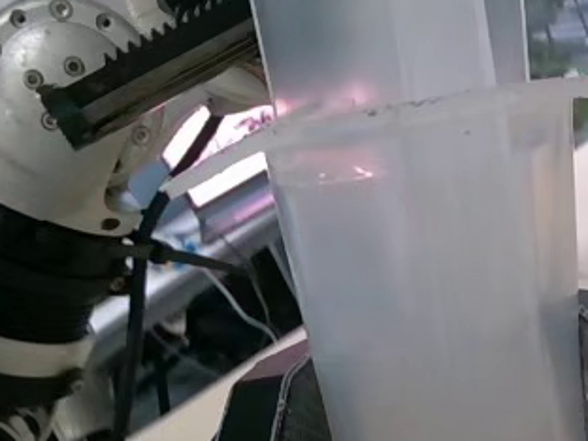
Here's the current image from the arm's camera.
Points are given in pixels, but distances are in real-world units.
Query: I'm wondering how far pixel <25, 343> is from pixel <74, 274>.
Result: Approx. 2.7 cm
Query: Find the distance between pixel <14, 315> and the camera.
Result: Approx. 24.4 cm
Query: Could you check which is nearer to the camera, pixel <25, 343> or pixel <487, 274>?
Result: Pixel <487, 274>
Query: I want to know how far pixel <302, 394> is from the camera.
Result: Approx. 8.4 cm
